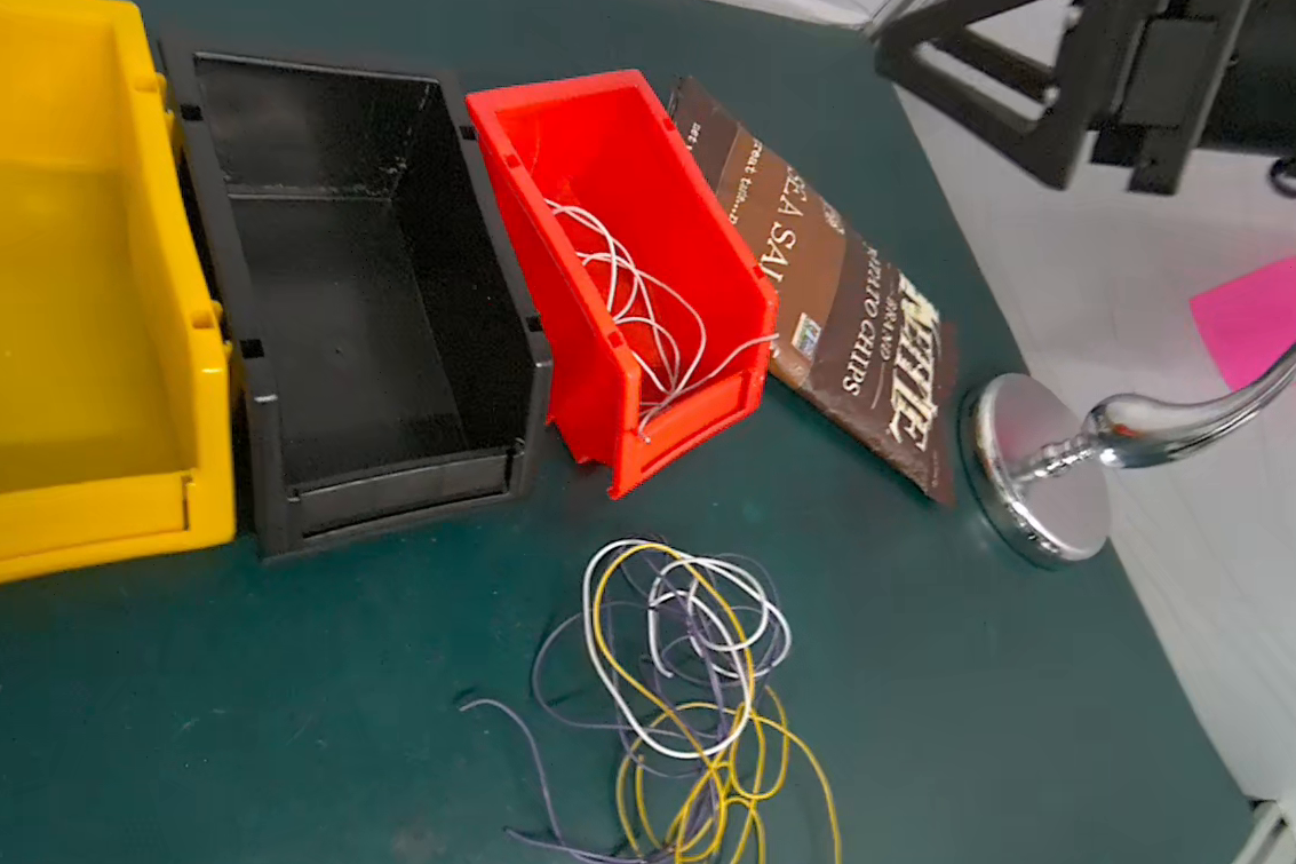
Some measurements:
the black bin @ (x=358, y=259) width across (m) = 0.117
